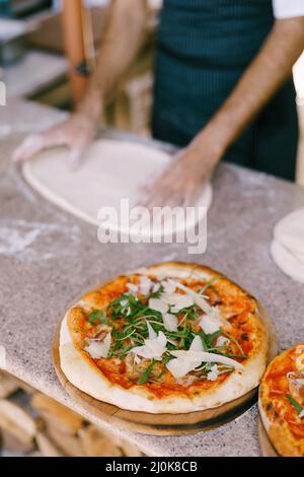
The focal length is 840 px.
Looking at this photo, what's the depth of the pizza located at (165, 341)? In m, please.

1.210

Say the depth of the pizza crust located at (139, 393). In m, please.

1.150

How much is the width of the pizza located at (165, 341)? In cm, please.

30.1

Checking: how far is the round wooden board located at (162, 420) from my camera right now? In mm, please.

1138

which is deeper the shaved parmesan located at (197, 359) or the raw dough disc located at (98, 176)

raw dough disc

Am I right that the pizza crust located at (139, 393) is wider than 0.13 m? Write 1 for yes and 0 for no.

1

